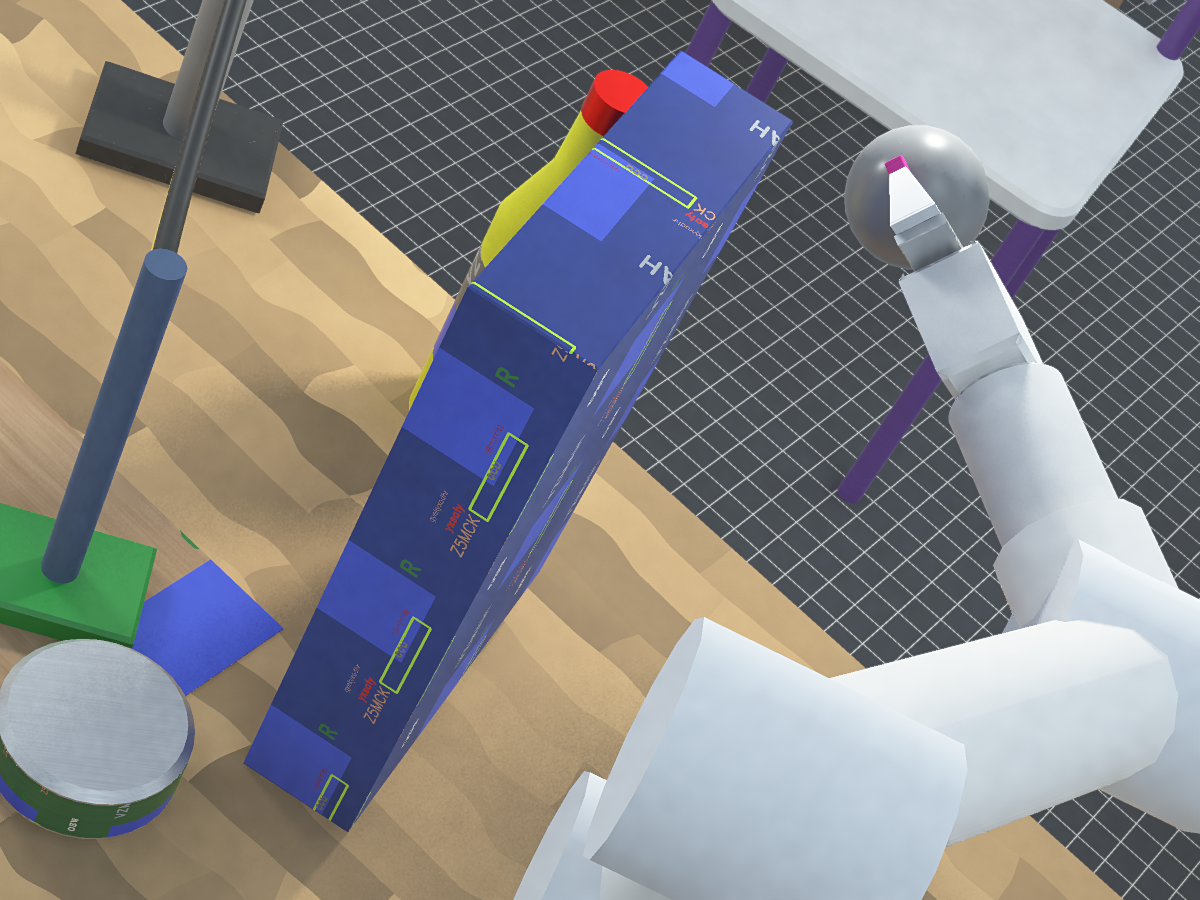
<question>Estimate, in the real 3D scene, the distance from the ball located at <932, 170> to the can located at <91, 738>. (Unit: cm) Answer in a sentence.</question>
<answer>It's about 44.6 cm.</answer>
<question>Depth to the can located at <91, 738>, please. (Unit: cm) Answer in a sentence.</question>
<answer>The depth is 104.5 cm.</answer>
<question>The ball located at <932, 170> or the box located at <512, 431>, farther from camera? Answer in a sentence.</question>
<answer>That's the ball.</answer>
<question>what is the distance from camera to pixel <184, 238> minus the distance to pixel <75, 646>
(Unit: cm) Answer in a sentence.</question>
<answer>It's 24.4 cm deeper.</answer>
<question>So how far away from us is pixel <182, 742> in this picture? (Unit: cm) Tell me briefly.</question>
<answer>Close to 106.0 cm.</answer>
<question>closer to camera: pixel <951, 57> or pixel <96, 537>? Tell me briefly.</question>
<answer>Looks like pixel <96, 537>.</answer>
